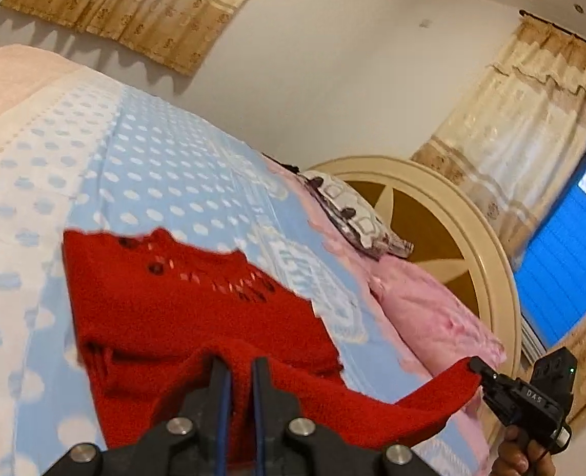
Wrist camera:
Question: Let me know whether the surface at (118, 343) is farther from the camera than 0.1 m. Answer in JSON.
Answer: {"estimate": true}

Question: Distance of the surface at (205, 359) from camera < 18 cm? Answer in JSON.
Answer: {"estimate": true}

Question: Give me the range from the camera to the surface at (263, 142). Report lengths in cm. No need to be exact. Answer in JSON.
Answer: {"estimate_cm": 237}

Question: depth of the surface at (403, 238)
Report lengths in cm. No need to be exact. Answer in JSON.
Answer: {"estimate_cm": 147}

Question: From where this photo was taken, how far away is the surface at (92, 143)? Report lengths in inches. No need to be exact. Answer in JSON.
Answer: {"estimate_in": 19}

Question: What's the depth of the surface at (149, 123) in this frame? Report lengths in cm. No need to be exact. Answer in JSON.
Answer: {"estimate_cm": 78}

